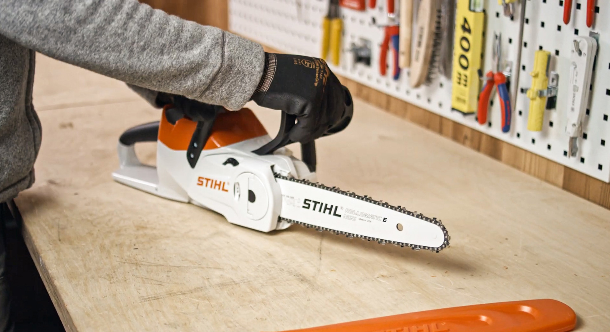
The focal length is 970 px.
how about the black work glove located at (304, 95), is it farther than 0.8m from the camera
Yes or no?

Yes

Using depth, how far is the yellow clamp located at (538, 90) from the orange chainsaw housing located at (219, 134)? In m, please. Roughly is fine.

0.5

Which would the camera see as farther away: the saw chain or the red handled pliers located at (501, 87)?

red handled pliers

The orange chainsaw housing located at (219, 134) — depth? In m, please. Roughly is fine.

1.6

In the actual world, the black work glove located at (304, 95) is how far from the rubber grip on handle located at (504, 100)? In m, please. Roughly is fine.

0.4

